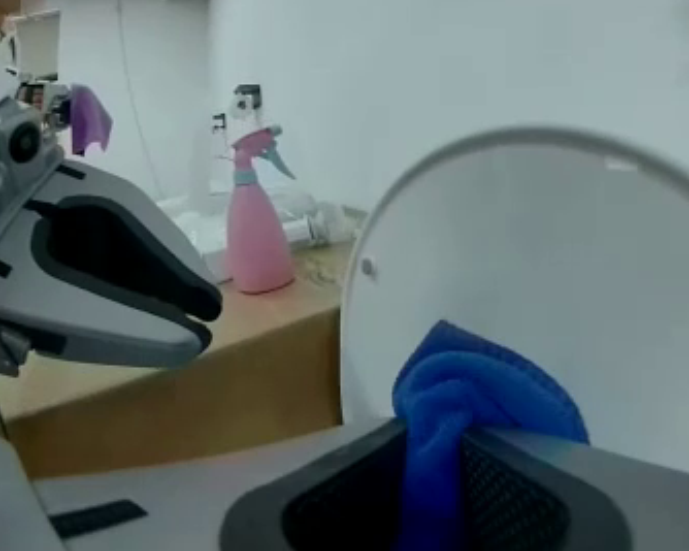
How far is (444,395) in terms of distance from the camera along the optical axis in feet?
0.32

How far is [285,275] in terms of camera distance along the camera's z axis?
1.441ft

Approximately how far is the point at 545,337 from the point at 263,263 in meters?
0.36

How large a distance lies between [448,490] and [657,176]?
0.445 feet

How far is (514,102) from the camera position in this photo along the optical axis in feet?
1.12

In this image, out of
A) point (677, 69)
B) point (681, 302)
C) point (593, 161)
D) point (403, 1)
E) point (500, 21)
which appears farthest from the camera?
point (403, 1)

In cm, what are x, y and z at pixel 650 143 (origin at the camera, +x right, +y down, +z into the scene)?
(30.6, -14.2, 20.5)

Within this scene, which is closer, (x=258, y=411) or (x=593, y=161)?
(x=593, y=161)

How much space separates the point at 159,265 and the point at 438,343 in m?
0.14

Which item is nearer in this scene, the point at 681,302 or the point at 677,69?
the point at 681,302

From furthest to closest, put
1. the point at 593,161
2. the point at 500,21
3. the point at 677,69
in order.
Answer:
the point at 500,21
the point at 677,69
the point at 593,161

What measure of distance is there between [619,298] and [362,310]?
0.23 meters

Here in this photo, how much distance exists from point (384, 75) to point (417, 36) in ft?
0.38

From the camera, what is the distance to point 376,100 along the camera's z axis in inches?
24.22

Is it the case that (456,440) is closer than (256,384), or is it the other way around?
(456,440)

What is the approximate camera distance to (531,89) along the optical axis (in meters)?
0.31

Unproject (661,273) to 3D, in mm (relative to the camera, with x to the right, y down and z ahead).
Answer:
(117, 0, 78)

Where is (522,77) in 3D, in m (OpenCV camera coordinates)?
(0.219, -0.266, 0.320)

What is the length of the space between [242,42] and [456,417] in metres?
2.07

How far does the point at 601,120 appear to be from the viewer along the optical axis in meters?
0.25

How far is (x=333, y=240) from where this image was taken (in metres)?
0.59

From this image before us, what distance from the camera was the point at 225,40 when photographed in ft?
6.35

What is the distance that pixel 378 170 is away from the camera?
2.185 feet
